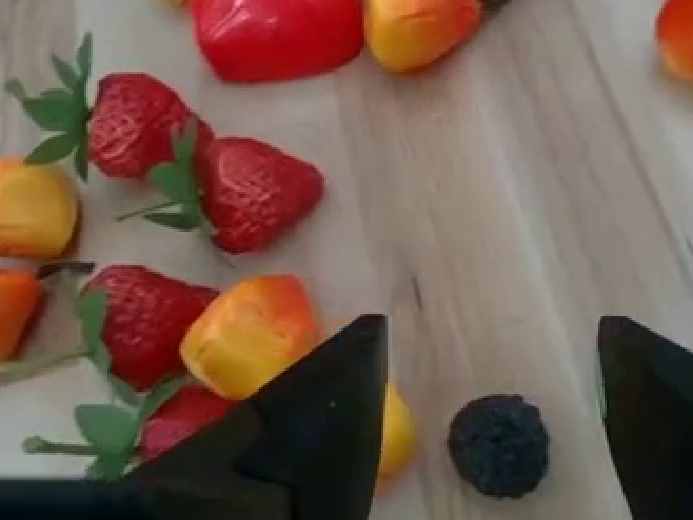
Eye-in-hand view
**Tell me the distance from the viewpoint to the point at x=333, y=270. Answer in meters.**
Roughly 0.191 meters.

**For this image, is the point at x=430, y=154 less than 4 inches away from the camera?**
No.

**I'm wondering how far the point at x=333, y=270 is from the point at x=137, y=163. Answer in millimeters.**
Roughly 65 millimeters.

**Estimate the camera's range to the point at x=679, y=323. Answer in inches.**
Roughly 6.2 inches.

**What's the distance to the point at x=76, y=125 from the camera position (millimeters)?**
Roughly 203 millimeters.

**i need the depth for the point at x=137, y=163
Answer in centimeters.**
Roughly 20.2 centimeters.

